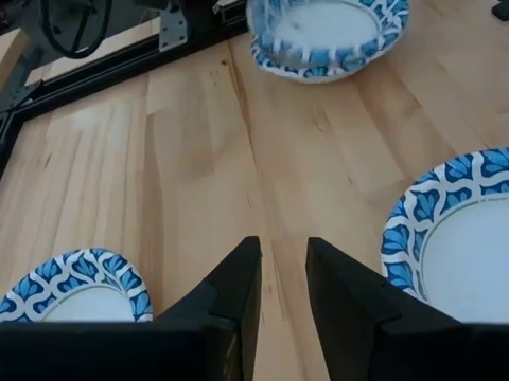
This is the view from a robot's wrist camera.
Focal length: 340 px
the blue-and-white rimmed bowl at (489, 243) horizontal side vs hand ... right
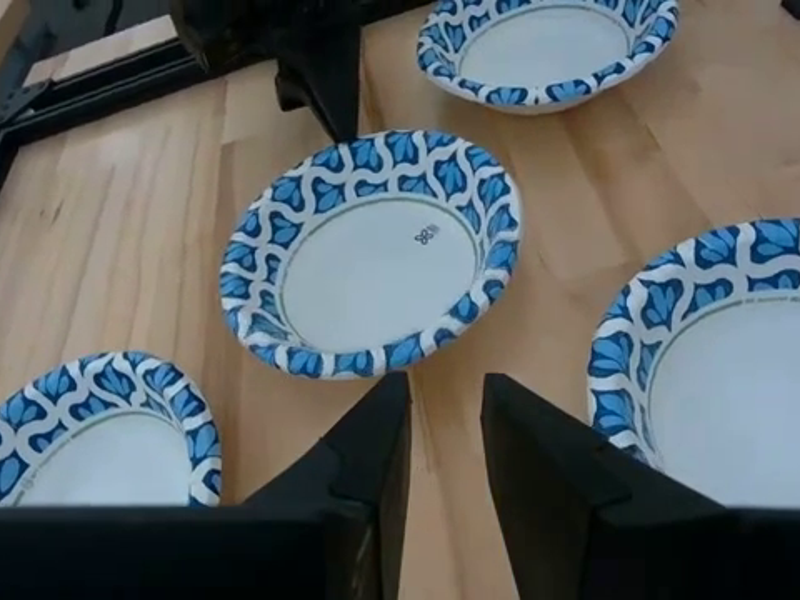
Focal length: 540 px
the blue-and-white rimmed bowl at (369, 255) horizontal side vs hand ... left
